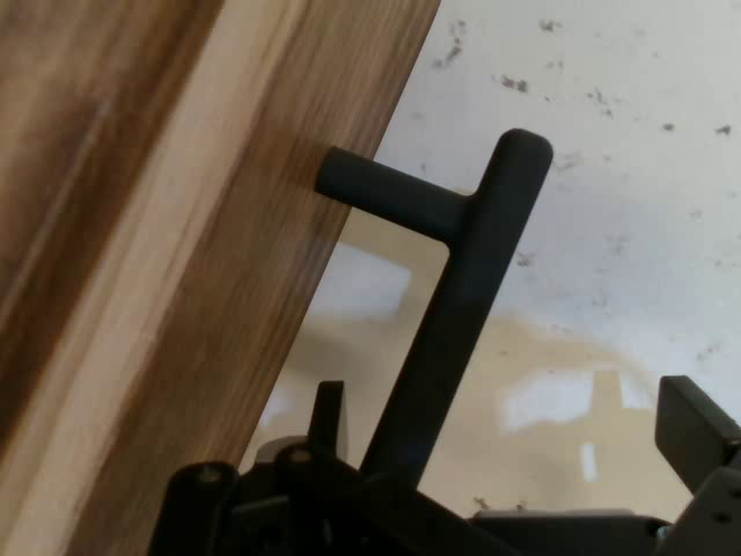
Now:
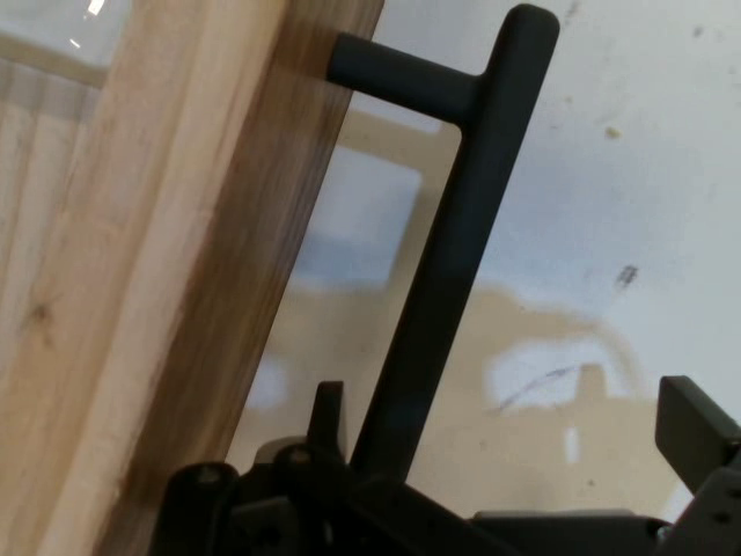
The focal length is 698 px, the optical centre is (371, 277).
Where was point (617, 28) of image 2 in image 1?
out of view
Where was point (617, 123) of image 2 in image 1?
out of view
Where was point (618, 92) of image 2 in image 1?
out of view
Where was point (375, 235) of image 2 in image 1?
out of view
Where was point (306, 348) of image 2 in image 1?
out of view
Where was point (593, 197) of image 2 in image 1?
out of view
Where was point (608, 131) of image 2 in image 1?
out of view
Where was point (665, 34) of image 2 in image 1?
out of view
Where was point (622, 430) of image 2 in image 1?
out of view
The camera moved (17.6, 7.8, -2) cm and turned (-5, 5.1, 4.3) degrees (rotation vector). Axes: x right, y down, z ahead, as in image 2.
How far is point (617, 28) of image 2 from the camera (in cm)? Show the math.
Match in image 1: out of view, so can't triangulate
Depth: about 25.2 cm
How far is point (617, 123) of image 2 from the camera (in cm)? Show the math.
Match in image 1: out of view, so can't triangulate
Depth: about 25.0 cm
